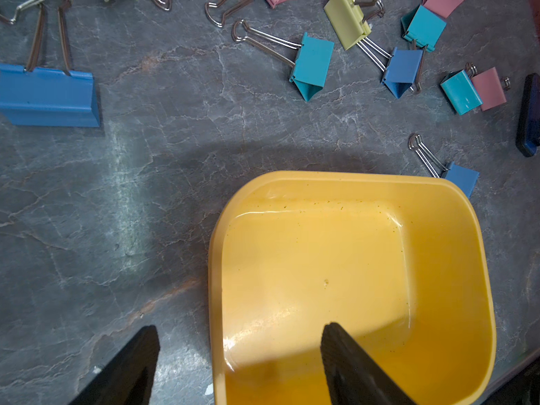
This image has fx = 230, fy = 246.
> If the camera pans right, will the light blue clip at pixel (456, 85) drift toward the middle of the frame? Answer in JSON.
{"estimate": "yes"}
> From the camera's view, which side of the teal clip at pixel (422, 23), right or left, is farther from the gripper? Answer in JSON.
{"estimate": "right"}
